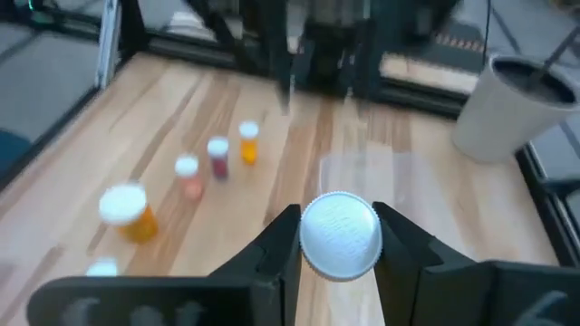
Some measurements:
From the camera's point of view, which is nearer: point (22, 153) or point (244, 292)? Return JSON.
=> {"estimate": "point (244, 292)"}
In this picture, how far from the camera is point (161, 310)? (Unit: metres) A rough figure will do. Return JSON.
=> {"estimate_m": 0.04}
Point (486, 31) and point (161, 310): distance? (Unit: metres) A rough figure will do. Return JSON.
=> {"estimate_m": 3.94}
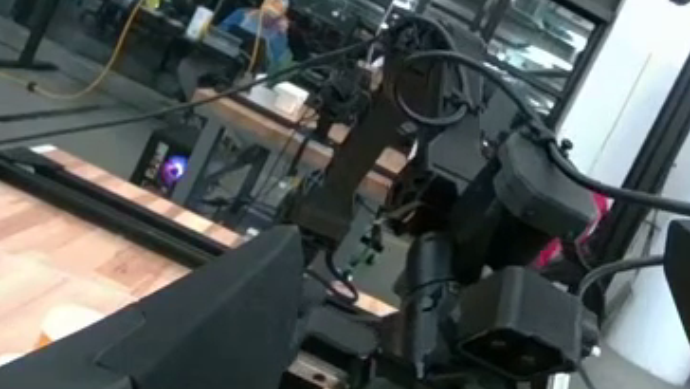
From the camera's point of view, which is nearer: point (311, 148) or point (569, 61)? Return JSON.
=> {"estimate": "point (311, 148)"}
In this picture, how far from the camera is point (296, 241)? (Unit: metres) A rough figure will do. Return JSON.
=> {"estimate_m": 0.10}
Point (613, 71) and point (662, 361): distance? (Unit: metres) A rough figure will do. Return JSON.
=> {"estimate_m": 2.19}
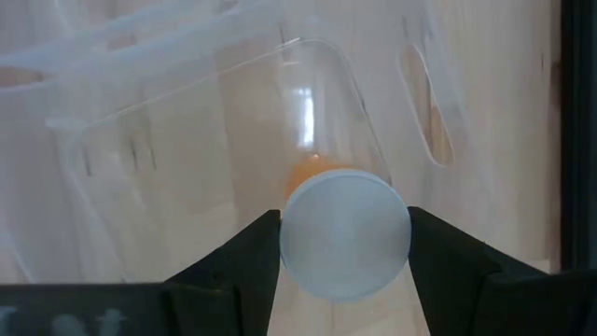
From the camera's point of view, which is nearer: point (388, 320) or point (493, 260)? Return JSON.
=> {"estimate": "point (493, 260)"}
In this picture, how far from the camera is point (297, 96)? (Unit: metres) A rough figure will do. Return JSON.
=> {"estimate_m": 0.19}
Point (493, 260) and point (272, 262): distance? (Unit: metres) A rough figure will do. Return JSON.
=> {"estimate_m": 0.06}
